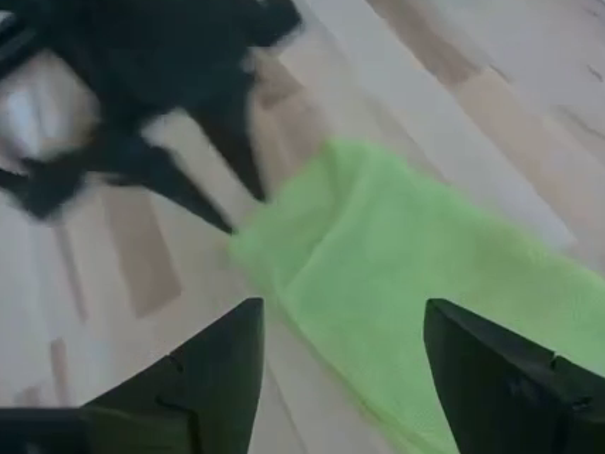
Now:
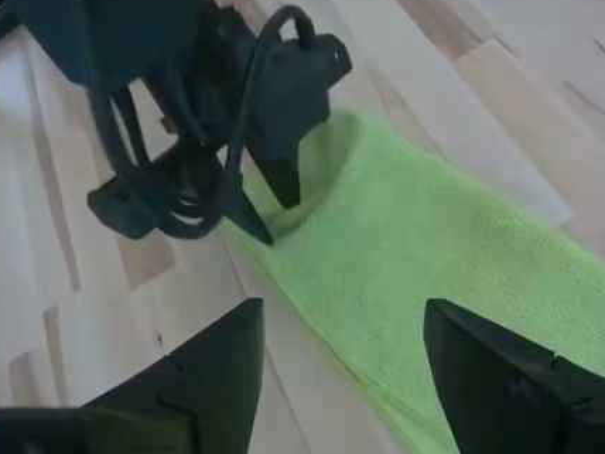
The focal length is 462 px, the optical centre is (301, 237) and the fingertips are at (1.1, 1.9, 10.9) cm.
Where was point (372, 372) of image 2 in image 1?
[389, 406]
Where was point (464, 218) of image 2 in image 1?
[469, 242]
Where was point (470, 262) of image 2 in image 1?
[477, 285]
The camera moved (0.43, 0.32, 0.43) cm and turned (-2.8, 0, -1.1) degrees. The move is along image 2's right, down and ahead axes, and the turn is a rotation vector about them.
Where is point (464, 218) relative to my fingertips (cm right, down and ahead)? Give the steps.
Match in image 1: (469, 242)
Lens distortion: small
With the camera's turn undone = (469, 242) rotated by (2.8, 0, 1.1) degrees = (469, 223)
Parallax in x = 469 − 464 = 5 px, too small to triangulate
Estimated depth ≈ 30.9 cm
Right of the camera = (x − centre x) × depth / focal length = (464 − 301) × 30.9 / 462 = 10.9 cm
Down from the camera = (y − centre y) × depth / focal length = (218 − 237) × 30.9 / 462 = -1.3 cm
From the fingertips = (right, down, depth) − fingertips = (10.9, -1.3, 30.9) − (1.1, 1.9, 10.9) = (9.8, -3.2, 20.0) cm
Would the fingertips close on that exact spot? no
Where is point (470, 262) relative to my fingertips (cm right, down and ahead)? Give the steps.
Match in image 1: (477, 285)
Lens distortion: small
With the camera's turn undone = (477, 285) rotated by (2.8, 0, 1.1) degrees = (476, 266)
Parallax in x = 476 − 470 = 6 px, too small to triangulate
Estimated depth ≈ 29.9 cm
Right of the camera = (x − centre x) × depth / focal length = (470 − 301) × 29.9 / 462 = 10.9 cm
Down from the camera = (y − centre y) × depth / focal length = (262 − 237) × 29.9 / 462 = 1.6 cm
From the fingertips = (right, down, depth) − fingertips = (10.9, 1.6, 29.9) − (1.1, 1.9, 10.9) = (9.8, -0.3, 19.0) cm
Would the fingertips close on that exact spot? no
